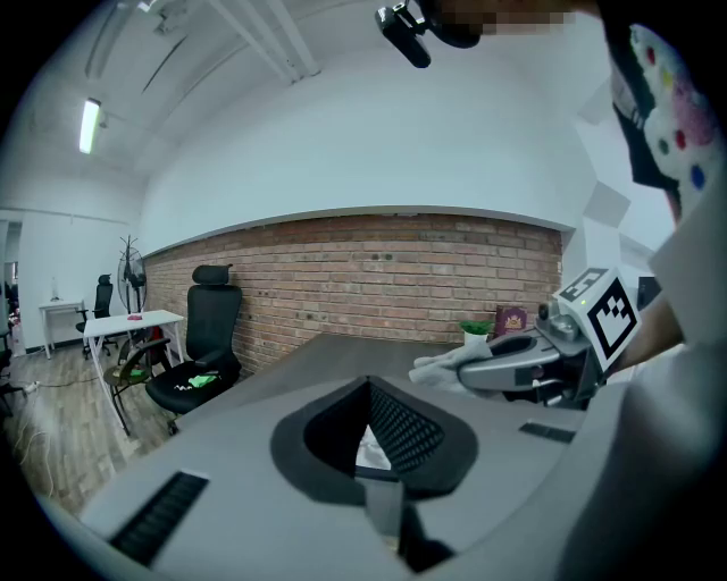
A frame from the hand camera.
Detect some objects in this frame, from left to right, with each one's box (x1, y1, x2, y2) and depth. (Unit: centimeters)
green potted plant: [460, 321, 493, 344], 70.5 cm
maroon box: [494, 305, 527, 337], 69.2 cm

